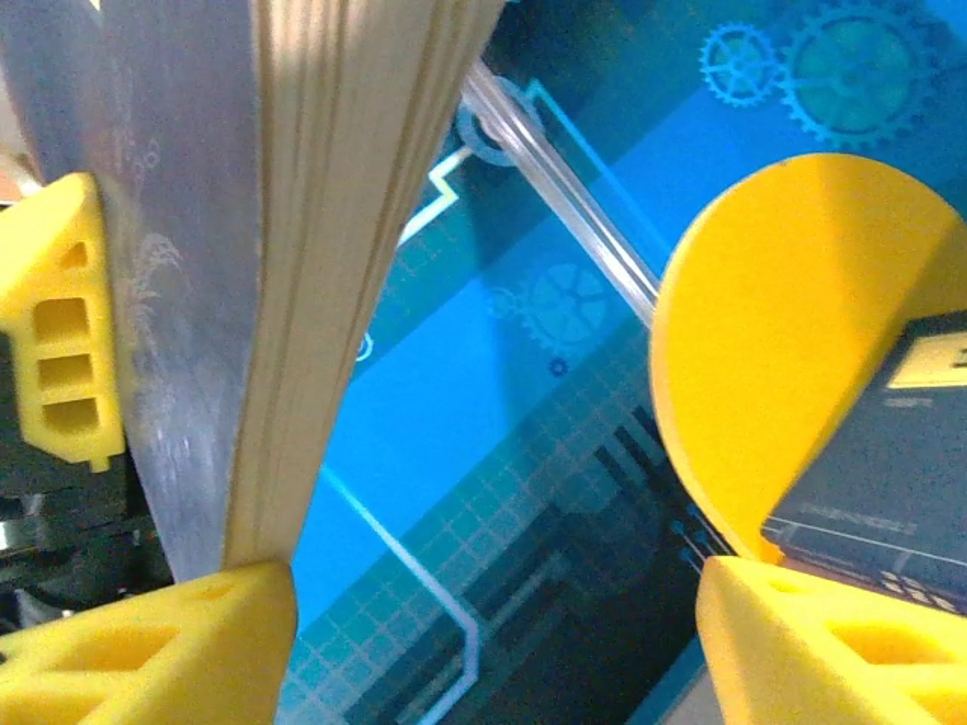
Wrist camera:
Seen from the wrist camera, the book at <874, 512> is offset from the fingertips by 13.9 cm right.
Measured along the approach axis, the fingertips are short of the book at <874, 512> by 10.0 cm.
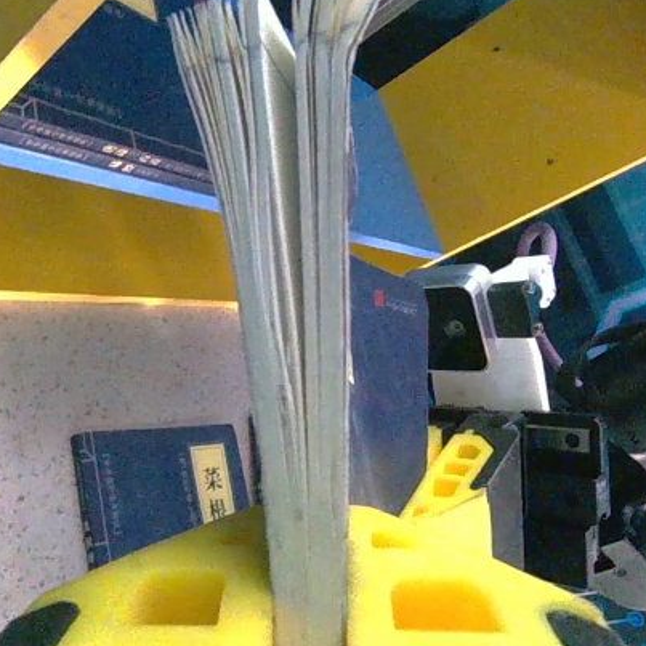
Seen from the wrist camera, the yellow label at <213, 488> is offset from the fingertips by 6.8 cm left.
Measured along the approach axis, the fingertips are short of the yellow label at <213, 488> by 26.7 cm.
